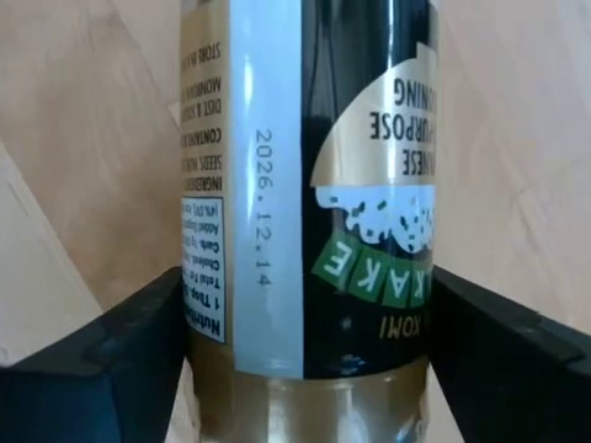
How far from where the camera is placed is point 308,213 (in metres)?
0.07

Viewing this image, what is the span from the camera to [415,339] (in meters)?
0.09

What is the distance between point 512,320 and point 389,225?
2.7 centimetres

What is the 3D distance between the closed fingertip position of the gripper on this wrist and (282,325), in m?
0.03

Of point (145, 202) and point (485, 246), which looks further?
point (485, 246)

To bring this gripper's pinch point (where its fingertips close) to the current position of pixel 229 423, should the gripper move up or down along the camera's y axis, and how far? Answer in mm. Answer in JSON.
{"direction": "down", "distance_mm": 24}

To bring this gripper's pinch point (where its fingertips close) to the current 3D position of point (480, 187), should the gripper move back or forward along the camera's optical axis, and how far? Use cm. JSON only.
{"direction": "forward", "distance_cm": 3.8}

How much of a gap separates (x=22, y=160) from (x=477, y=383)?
131 mm

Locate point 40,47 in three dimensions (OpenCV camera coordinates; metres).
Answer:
(-0.075, -0.052, 0.110)

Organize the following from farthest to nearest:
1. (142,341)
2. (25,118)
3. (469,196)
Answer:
(469,196) > (25,118) > (142,341)

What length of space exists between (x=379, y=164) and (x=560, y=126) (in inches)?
4.45

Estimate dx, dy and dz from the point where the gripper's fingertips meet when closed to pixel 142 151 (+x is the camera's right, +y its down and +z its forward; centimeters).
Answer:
(-4.8, -3.9, 1.0)

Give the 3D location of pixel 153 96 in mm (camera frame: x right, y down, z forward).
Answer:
(-44, -39, 119)

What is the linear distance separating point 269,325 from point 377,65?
53 mm

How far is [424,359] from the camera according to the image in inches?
3.53

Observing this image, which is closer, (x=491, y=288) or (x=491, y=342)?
(x=491, y=342)

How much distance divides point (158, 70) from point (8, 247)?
71 millimetres

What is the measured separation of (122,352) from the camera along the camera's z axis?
0.200ft

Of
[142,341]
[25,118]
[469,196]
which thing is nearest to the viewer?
[142,341]

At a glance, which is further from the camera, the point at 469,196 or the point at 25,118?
the point at 469,196

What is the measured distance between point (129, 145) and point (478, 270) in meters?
0.13

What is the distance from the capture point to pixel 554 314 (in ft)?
0.53

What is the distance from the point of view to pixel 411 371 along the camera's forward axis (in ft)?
0.28

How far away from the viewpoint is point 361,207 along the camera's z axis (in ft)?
0.25

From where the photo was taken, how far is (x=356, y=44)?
0.242ft

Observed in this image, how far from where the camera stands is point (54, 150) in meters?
0.11

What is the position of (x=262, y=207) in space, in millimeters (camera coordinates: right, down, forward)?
(-6, -3, 75)
